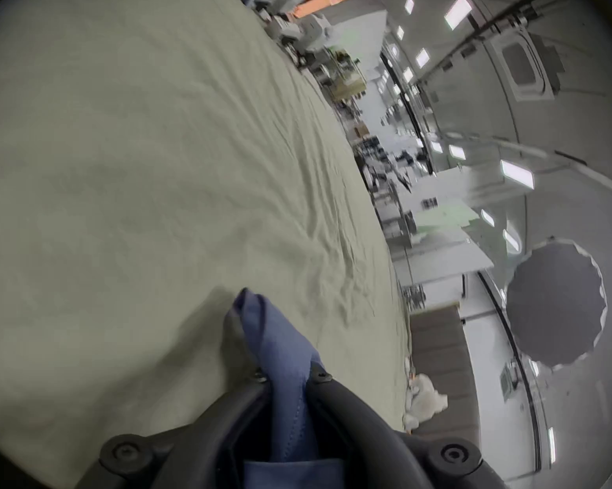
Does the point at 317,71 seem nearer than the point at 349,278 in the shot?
No

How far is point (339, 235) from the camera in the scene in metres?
0.43

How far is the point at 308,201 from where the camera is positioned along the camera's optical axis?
13.17 inches

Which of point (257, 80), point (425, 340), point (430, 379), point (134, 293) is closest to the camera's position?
point (134, 293)

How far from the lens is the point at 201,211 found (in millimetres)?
145

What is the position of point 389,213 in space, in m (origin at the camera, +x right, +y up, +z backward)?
(2.056, 0.804, -5.283)

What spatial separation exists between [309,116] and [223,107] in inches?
15.96

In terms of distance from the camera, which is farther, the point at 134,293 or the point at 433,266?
the point at 433,266

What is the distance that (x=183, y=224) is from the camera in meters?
0.13

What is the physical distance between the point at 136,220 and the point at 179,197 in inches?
1.45

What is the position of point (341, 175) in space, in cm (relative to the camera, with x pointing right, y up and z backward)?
(10.9, 21.1, -65.1)

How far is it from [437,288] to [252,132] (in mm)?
11364

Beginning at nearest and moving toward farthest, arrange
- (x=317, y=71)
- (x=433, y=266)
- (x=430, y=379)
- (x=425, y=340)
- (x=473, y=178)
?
(x=430, y=379), (x=425, y=340), (x=433, y=266), (x=317, y=71), (x=473, y=178)

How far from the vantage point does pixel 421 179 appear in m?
5.51

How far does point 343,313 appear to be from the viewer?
1.083ft

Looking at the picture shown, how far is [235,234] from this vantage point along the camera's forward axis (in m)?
0.17

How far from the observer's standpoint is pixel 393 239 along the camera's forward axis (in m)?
4.43

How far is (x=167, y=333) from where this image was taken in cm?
9.7

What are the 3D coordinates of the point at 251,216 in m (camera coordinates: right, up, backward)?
(-0.049, 0.026, -0.197)

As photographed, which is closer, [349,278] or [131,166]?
[131,166]

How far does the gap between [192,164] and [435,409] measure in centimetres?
105.4

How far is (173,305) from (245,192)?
0.409 feet

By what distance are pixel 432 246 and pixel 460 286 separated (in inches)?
312.81
